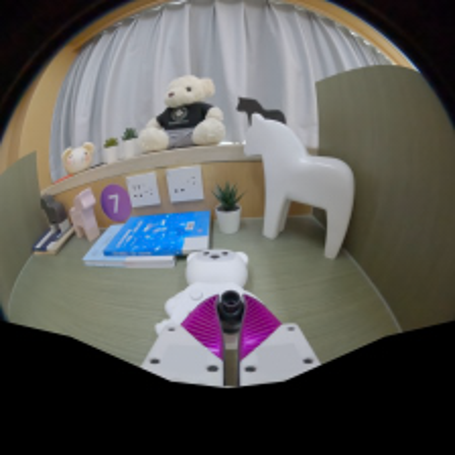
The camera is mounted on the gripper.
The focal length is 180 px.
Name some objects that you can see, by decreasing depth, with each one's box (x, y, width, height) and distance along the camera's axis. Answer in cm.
- potted succulent plant: [104, 138, 14, 27], 47.6 cm
- potted succulent plant: [122, 128, 16, 30], 44.4 cm
- purple round sign: [102, 185, 30, 36], 43.0 cm
- white power outlet: [126, 173, 34, 34], 42.0 cm
- white power outlet: [167, 167, 36, 36], 41.9 cm
- small plush toy: [138, 75, 87, 77], 41.1 cm
- black horse figurine: [238, 98, 48, 26], 40.9 cm
- potted succulent plant: [211, 183, 33, 51], 40.6 cm
- blue book: [104, 211, 107, 45], 36.8 cm
- pink horse figurine: [69, 189, 31, 53], 36.6 cm
- blue book: [83, 225, 92, 43], 31.7 cm
- white horse statue: [244, 114, 109, 144], 29.4 cm
- white bear figurine: [185, 250, 63, 36], 22.7 cm
- white teddy bear: [154, 250, 96, 85], 22.3 cm

